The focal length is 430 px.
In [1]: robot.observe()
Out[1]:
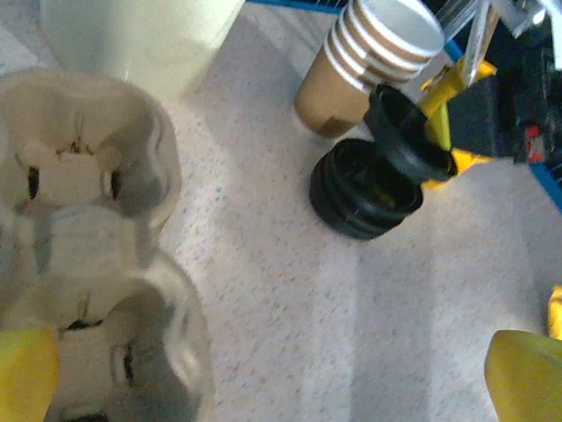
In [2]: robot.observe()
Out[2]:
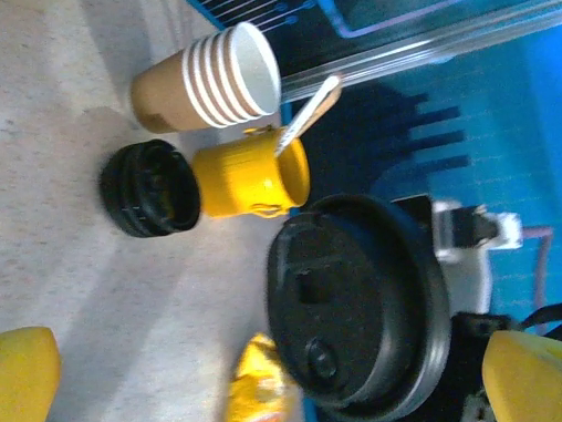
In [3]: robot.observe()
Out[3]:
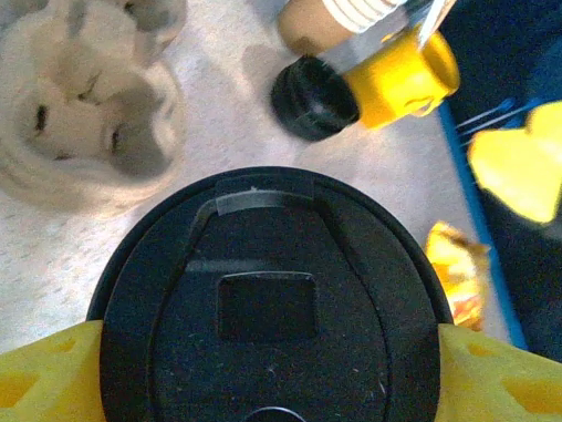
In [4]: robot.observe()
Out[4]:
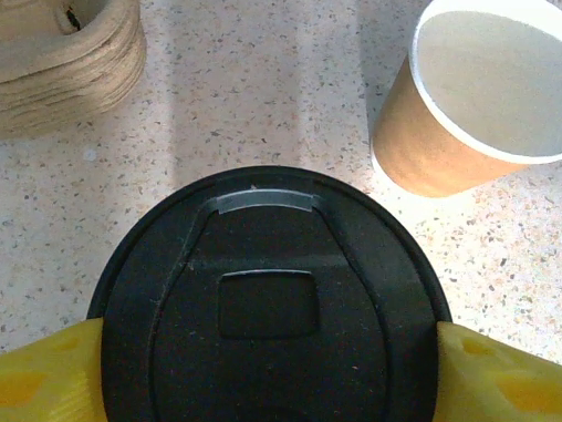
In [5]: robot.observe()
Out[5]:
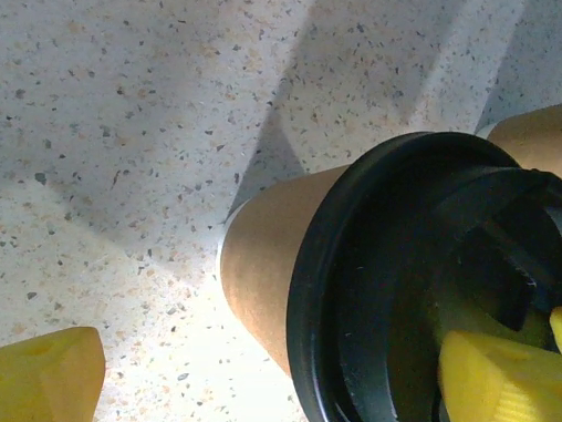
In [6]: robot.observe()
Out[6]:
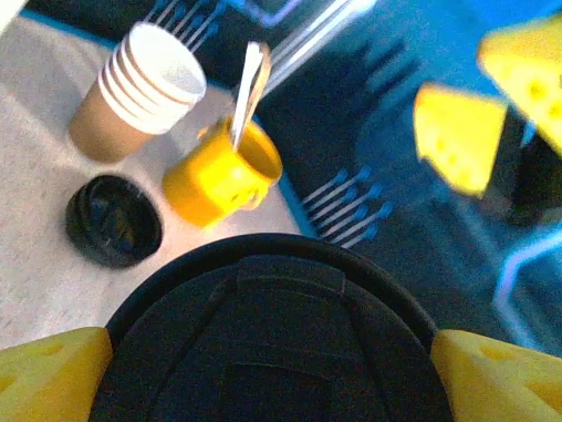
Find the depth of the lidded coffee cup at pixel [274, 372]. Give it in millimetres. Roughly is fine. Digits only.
83

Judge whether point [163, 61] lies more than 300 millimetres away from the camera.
Yes.

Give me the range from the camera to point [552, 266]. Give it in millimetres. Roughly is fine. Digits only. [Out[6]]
598

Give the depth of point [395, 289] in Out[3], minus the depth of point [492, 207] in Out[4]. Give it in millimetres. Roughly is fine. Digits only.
-170

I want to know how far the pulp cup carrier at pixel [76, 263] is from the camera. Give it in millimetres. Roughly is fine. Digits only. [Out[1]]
197

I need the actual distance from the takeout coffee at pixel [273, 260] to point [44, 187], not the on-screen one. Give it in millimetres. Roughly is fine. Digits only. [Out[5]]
85

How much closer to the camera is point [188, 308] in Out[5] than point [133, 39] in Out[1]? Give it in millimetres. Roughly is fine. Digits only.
119

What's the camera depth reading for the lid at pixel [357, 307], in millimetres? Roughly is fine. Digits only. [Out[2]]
150

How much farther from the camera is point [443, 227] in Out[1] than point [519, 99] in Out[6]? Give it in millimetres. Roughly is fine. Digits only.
283

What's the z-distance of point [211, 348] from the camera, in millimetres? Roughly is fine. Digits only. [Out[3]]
89

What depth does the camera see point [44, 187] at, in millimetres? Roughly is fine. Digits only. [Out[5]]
144

